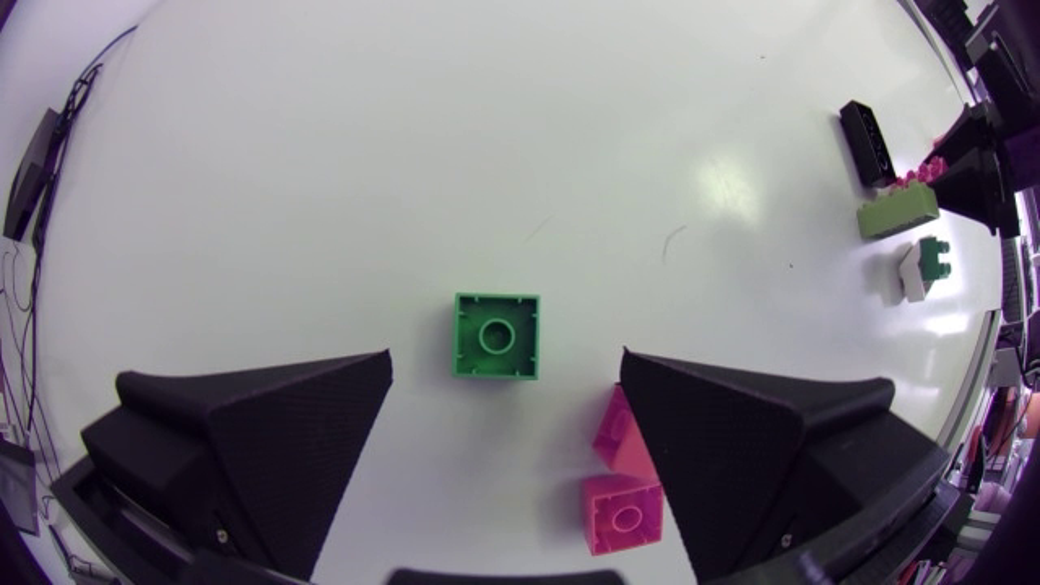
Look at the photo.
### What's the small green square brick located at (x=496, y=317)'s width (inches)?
1.2 inches.

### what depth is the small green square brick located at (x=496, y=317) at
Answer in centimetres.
14.0 centimetres.

